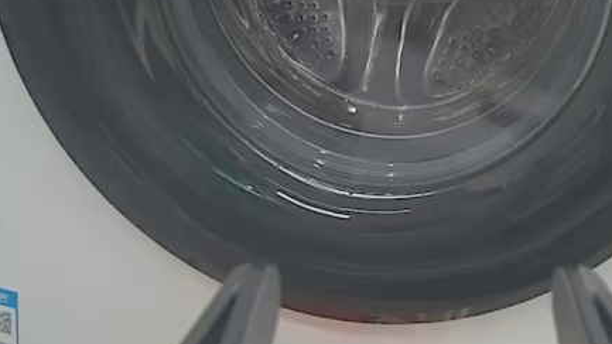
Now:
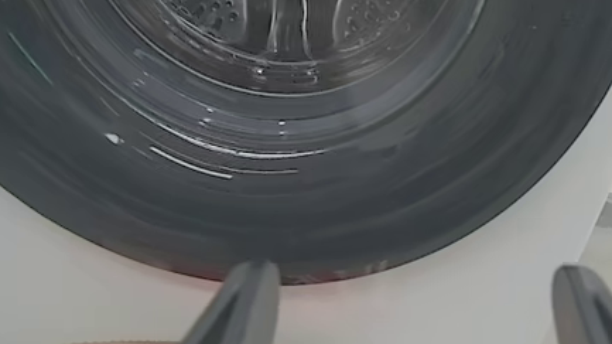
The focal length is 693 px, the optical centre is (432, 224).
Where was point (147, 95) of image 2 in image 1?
[257, 131]
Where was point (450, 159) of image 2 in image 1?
[546, 212]
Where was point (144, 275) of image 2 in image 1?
hidden
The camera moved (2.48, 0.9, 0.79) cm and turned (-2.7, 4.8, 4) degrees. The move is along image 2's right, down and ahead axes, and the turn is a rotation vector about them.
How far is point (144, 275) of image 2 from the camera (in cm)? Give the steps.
In image 1: hidden, so can't triangulate
Depth ≈ 52.7 cm
